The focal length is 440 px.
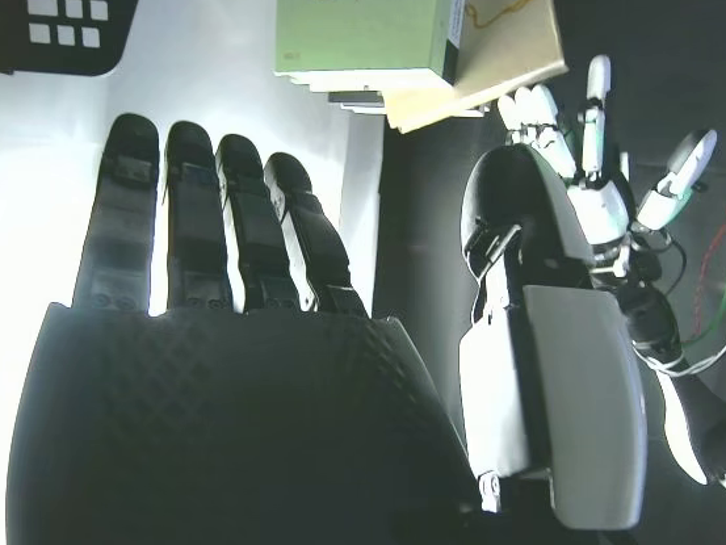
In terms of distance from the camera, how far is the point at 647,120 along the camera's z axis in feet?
2.65

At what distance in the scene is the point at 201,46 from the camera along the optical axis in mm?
532

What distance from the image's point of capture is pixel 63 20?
1.103 feet

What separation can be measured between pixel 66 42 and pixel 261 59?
1.041 ft

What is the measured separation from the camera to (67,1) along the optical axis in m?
0.33

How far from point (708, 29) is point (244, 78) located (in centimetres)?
79.7

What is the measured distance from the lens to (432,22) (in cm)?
36.9

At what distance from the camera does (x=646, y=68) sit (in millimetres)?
804

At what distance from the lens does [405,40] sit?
0.38 metres

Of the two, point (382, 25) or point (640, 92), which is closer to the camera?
point (382, 25)

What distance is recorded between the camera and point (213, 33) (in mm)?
541

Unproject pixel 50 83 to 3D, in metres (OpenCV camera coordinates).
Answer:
(-0.287, -0.174, 0.398)

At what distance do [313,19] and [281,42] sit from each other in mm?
39

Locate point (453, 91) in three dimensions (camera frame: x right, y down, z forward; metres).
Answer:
(0.088, -0.175, 0.433)

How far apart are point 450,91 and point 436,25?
7.3 cm

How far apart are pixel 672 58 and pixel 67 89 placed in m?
0.94

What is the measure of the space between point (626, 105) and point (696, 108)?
0.11 m

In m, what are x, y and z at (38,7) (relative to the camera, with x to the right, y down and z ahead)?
(-0.247, -0.202, 0.330)

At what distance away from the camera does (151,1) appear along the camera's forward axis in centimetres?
46.3

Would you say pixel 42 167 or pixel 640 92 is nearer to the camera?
pixel 42 167
